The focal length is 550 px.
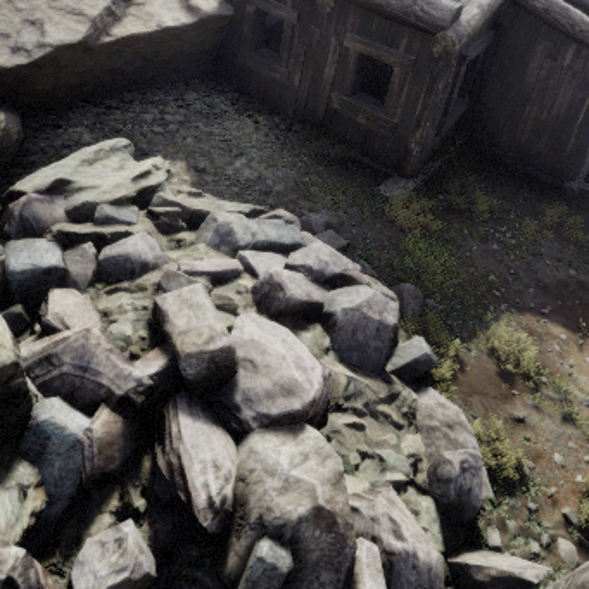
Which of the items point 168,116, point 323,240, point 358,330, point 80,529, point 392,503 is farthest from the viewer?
point 168,116

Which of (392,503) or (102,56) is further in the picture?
(102,56)

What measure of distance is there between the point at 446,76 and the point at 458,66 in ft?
1.74

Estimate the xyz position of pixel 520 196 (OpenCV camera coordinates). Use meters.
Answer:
(4.25, -1.90, 10.20)

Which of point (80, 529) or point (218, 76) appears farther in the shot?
point (218, 76)

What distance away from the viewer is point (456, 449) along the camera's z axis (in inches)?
236

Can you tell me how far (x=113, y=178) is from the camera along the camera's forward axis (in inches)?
292

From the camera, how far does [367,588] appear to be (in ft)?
14.9

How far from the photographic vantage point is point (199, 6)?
933 cm

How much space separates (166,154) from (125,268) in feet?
11.7

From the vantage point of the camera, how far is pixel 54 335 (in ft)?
16.9

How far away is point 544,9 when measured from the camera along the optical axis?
8.84 metres

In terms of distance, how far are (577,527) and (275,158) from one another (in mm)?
6573

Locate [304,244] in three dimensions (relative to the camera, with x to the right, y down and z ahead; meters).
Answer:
(0.14, -0.74, 7.58)

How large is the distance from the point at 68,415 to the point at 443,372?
4.27m

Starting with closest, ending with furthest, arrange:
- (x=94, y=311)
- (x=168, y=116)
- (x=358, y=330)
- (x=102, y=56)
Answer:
1. (x=94, y=311)
2. (x=358, y=330)
3. (x=102, y=56)
4. (x=168, y=116)

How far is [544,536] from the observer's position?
6.12 meters

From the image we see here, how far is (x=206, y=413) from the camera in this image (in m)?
5.20

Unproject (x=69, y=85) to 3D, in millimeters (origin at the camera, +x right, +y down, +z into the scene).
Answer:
(-3816, -3563, 8895)

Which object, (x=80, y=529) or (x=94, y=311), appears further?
(x=94, y=311)

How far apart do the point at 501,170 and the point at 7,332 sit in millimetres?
9176

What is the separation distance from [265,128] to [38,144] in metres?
3.96

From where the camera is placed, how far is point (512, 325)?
26.6 feet
